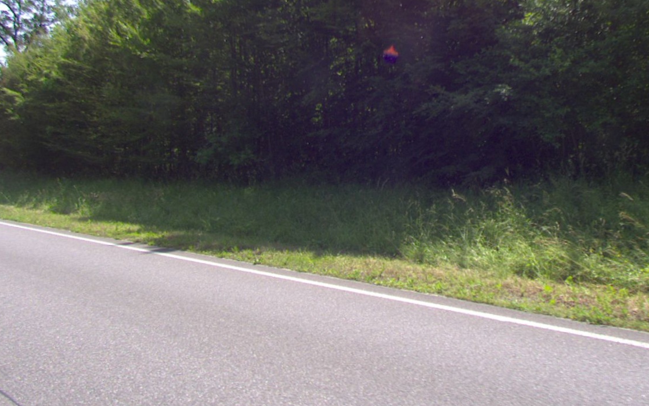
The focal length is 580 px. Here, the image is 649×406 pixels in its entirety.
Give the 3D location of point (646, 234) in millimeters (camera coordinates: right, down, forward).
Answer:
(4921, 478, 8598)

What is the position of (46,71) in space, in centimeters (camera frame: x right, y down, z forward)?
(-1435, -667, 3058)

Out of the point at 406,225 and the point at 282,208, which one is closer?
the point at 406,225

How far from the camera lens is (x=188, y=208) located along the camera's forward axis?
1645 cm

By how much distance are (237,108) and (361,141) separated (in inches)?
296

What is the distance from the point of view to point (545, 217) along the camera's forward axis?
9767mm

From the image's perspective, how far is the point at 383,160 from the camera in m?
18.0

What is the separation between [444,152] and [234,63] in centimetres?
903

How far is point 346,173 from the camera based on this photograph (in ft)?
59.0

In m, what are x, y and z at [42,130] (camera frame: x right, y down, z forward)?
(-15.55, -3.92, 33.04)

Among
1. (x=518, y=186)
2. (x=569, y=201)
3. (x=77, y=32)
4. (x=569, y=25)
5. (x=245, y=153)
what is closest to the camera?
(x=569, y=201)

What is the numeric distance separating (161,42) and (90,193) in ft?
20.8

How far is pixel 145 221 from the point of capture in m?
16.1

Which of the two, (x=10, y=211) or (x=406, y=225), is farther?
(x=10, y=211)

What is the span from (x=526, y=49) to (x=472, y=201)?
10.8 feet

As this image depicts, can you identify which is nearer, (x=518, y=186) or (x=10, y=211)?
(x=518, y=186)

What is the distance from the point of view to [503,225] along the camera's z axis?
31.9ft

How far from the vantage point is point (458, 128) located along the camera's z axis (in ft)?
46.2

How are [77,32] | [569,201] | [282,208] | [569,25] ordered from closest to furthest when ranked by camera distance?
[569,201] → [569,25] → [282,208] → [77,32]

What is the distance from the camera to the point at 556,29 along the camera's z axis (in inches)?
456

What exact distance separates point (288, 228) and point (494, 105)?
16.5 ft

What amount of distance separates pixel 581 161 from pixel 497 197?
262 cm

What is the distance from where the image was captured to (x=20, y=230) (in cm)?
1449
